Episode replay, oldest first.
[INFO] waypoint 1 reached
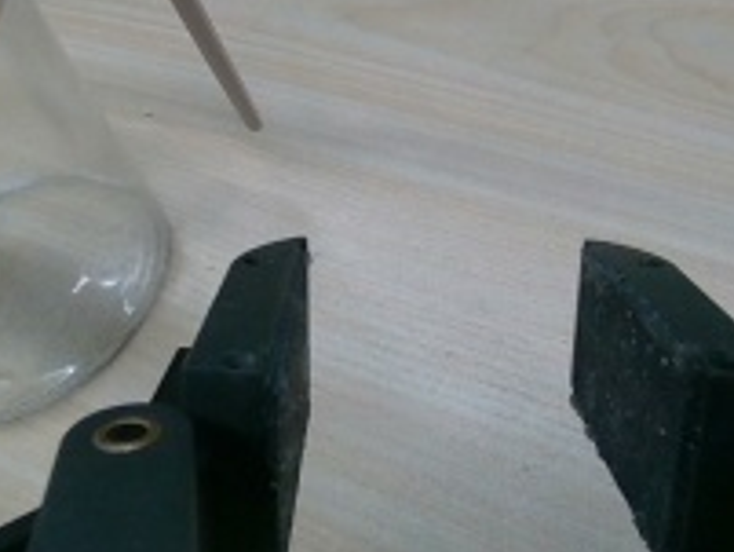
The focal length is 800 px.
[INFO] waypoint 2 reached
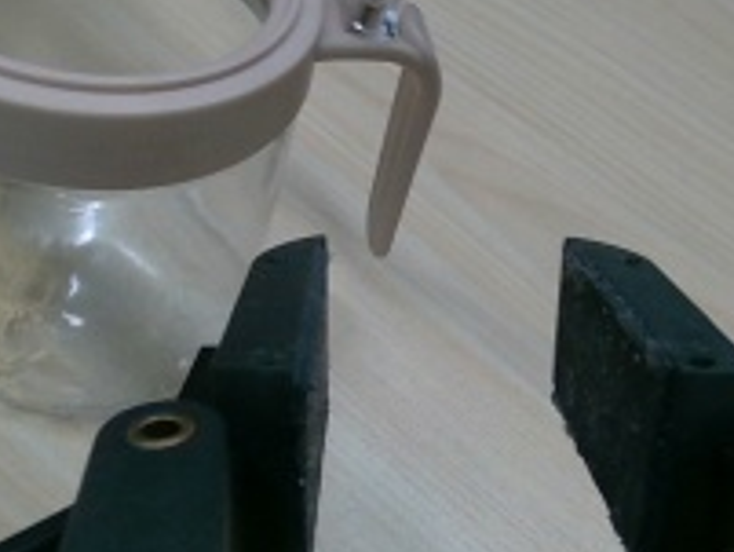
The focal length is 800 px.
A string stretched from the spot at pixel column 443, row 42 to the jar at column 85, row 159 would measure 23cm.
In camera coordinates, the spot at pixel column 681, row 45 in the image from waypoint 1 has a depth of 21cm.
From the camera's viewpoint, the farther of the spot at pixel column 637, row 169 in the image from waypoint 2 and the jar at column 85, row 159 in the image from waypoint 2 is the spot at pixel column 637, row 169 in the image from waypoint 2.
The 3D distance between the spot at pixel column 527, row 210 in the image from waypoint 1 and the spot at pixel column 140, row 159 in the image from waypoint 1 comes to 11cm.
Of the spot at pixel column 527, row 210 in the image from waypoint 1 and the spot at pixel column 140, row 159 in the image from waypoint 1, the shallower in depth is the spot at pixel column 527, row 210 in the image from waypoint 1.
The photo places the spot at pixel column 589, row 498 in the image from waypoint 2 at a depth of 20cm.
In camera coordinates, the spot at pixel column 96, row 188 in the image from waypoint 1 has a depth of 16cm.
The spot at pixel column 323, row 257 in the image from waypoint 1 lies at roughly 19cm from the camera.
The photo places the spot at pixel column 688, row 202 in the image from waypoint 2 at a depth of 29cm.
